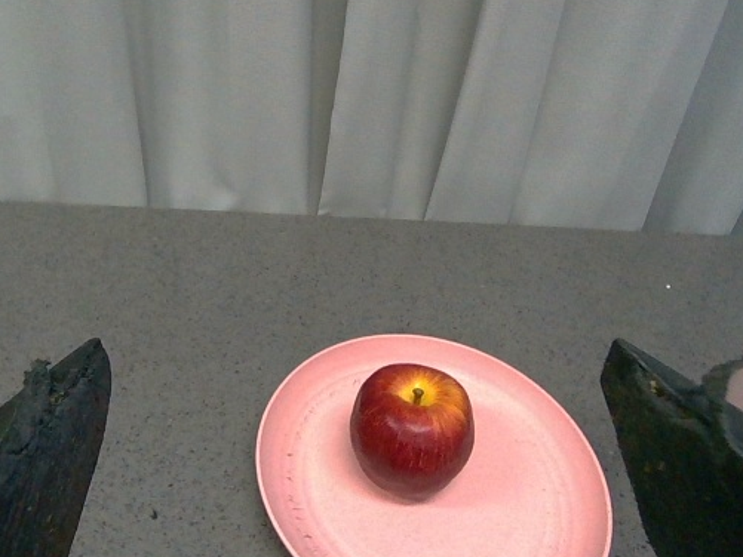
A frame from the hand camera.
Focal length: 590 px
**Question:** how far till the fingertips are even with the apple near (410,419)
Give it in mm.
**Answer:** 175 mm.

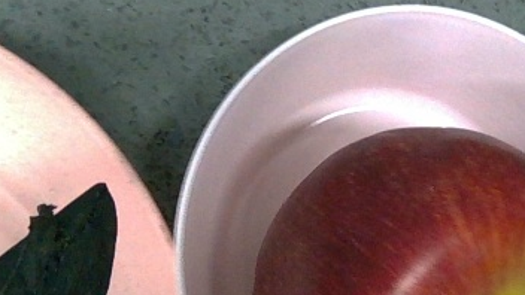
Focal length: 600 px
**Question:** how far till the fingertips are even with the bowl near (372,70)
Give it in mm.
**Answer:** 72 mm.

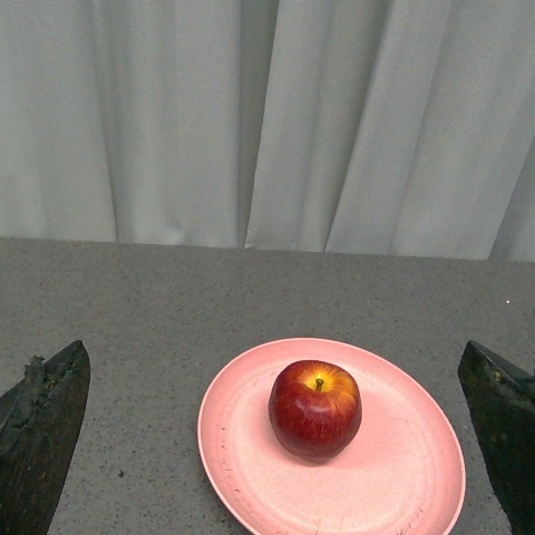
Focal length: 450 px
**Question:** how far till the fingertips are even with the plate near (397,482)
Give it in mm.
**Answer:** 158 mm.

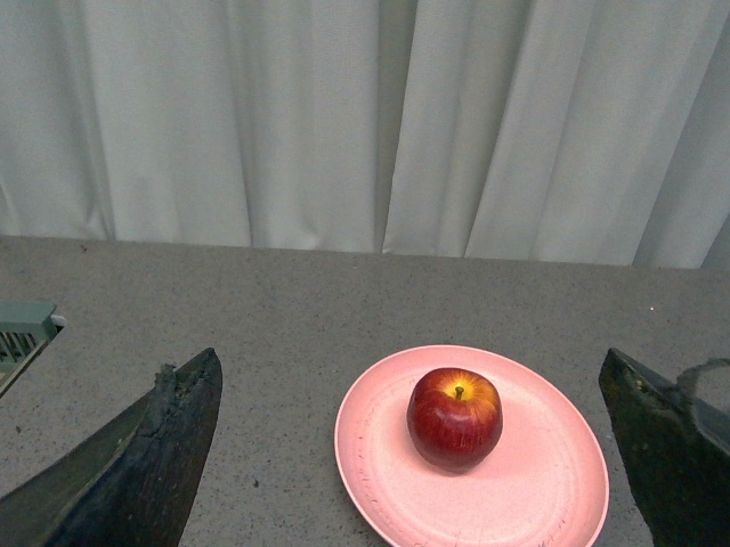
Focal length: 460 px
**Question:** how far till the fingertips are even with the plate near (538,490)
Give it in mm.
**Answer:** 159 mm.

